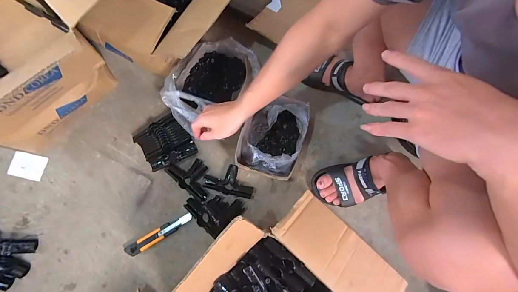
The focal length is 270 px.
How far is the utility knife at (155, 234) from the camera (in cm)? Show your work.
Edges: (125, 253), (192, 216)
Real span across the view ≈ 20.2 cm
Span in the image = sqrt((192 - 125)^2 + (253 - 216)^2) = 77 px
Distance from the camera = focal length * real span / span in the image = 270 * 20.2 / 77 = 70.8 cm
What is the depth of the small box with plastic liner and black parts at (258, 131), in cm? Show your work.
Edges: (289, 97), (264, 174)
Real span across the view ≈ 20.8 cm
Span in the image = sqrt((289 - 264)^2 + (174 - 97)^2) = 81 px
Distance from the camera = focal length * real span / span in the image = 270 * 20.8 / 81 = 69.3 cm
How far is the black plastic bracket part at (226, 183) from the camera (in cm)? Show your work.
Edges: (203, 178), (254, 188)
Real span across the view ≈ 14.2 cm
Span in the image = sqrt((254 - 203)^2 + (188 - 178)^2) = 52 px
Distance from the camera = focal length * real span / span in the image = 270 * 14.2 / 52 = 73.7 cm
